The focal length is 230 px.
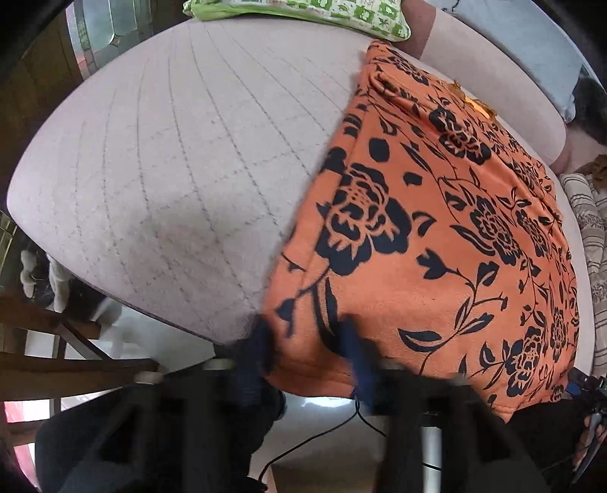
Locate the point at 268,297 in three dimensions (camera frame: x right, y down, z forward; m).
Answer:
(-0.018, 0.021, 0.123)

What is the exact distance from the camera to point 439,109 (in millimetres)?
195

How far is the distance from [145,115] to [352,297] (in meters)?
0.25

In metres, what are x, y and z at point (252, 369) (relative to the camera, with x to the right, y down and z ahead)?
(-0.018, 0.039, 0.074)

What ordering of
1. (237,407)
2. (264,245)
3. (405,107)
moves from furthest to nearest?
(405,107) > (264,245) > (237,407)

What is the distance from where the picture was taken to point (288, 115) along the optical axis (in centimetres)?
18.3

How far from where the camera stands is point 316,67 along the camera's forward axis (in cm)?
23.2

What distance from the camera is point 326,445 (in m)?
0.63

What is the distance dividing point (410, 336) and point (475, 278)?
7.3 cm

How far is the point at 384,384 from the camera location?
2.71 inches

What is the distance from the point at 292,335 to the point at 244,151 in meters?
0.14

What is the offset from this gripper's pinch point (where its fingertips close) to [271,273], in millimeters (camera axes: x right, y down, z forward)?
(-18, -26, 4)

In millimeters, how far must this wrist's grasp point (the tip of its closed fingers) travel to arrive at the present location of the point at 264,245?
49

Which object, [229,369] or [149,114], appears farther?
[149,114]

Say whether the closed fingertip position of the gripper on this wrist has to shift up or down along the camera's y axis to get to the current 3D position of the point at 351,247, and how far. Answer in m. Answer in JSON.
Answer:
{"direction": "up", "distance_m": 0.041}

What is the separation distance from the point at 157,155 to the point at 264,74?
0.535 ft

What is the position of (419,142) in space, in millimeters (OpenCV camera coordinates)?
(110, -109, 179)

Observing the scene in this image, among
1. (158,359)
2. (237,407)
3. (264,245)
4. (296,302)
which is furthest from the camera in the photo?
(158,359)

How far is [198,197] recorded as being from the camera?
139 millimetres

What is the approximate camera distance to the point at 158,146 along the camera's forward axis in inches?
5.76

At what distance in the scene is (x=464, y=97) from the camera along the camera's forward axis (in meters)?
0.29

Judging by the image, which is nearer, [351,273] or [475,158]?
[351,273]

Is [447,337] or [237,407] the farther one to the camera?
[447,337]

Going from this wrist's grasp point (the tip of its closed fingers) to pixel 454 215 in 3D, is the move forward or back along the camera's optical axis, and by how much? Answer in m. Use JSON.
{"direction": "forward", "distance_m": 0.022}

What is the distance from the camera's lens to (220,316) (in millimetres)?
125

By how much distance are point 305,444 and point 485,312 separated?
0.79 metres

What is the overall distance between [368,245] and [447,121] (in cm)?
20.5
